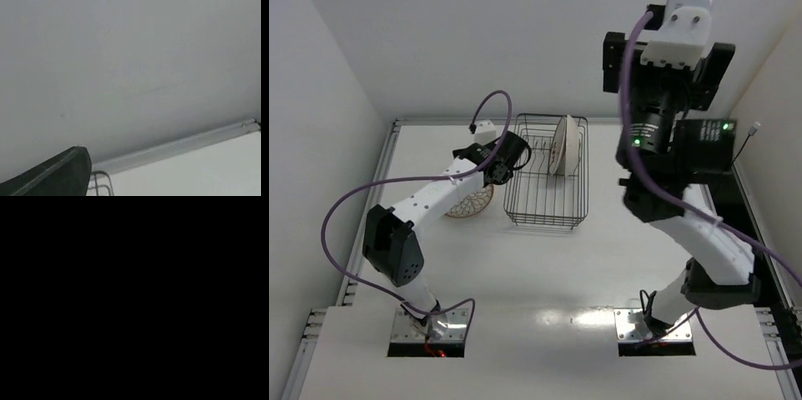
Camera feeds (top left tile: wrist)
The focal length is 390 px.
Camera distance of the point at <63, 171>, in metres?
0.129 m from the camera.
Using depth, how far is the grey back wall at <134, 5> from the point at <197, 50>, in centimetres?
My estimate is 18.7 cm.
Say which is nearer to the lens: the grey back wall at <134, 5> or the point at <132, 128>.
The grey back wall at <134, 5>, by the look of it.
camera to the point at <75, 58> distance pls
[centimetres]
About 79.0 cm from the camera.
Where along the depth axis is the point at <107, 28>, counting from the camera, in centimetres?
76.4 cm or so.
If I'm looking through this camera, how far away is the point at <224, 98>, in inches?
38.1 in from the camera.
